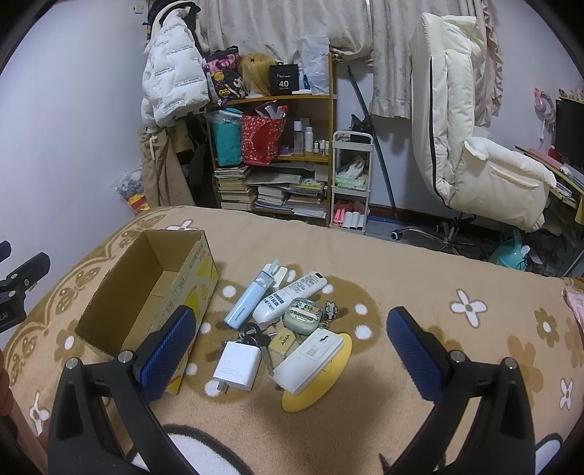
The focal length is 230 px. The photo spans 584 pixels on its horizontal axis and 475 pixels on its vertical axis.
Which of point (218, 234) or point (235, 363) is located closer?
point (235, 363)

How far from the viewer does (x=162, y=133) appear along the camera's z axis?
0.999 m

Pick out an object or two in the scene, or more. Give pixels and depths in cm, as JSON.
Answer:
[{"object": "wooden shelf", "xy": [304, 157], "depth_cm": 109.3}, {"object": "padded cream chair", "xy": [471, 145], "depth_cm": 44.1}, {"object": "narrow white cart", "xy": [351, 182], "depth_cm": 105.2}]

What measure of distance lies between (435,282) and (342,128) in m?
1.054

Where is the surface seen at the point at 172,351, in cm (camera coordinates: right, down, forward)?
(-4.9, 4.5, 7.6)

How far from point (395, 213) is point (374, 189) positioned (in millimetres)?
206

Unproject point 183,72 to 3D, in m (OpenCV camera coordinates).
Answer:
(-0.469, -0.746, 0.695)

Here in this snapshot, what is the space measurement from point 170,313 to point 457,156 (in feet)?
2.572

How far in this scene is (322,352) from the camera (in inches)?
10.84

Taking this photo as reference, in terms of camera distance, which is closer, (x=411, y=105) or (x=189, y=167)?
(x=411, y=105)

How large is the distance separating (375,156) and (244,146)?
0.749 m

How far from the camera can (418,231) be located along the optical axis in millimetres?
1083

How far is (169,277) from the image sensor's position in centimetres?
41.0

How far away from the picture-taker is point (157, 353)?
66 millimetres

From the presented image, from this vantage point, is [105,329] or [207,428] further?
[105,329]

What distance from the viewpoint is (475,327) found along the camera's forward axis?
0.926ft

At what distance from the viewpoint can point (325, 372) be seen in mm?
264

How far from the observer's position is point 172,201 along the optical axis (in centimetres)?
126.2
